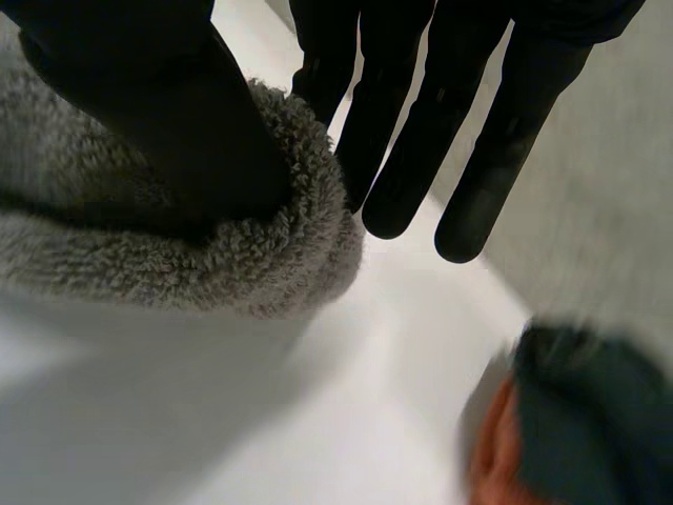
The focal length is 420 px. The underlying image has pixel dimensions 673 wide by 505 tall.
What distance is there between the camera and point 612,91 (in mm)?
513

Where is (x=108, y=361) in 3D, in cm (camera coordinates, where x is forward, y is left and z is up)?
(16.4, 8.9, -4.5)

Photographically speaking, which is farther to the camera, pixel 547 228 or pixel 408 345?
pixel 547 228

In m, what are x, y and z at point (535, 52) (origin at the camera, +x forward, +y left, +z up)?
(0.100, -0.049, 0.048)

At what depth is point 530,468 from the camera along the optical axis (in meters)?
0.215

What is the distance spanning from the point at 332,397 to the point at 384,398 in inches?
1.77

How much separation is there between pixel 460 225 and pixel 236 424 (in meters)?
0.133

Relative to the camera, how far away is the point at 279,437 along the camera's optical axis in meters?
0.193

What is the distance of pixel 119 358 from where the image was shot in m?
0.168

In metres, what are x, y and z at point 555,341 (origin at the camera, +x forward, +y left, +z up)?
(0.302, -0.163, -0.068)

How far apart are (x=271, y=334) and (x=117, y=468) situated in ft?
0.332

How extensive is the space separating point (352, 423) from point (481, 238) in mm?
153

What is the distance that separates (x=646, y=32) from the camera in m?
0.488

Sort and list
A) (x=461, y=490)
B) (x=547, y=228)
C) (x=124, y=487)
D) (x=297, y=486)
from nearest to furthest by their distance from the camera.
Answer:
(x=124, y=487)
(x=297, y=486)
(x=461, y=490)
(x=547, y=228)

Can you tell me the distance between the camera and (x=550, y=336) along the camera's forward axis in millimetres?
324

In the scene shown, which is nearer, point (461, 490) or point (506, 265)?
point (461, 490)

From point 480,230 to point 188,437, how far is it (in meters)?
0.138

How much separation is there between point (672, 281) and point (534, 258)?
6.30 inches

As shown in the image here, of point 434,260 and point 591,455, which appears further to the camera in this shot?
point 434,260

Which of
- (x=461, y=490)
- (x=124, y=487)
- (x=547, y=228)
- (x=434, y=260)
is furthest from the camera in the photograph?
(x=547, y=228)

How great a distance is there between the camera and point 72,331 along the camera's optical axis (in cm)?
16.2

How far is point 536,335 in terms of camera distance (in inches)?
13.94

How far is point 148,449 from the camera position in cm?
15.4
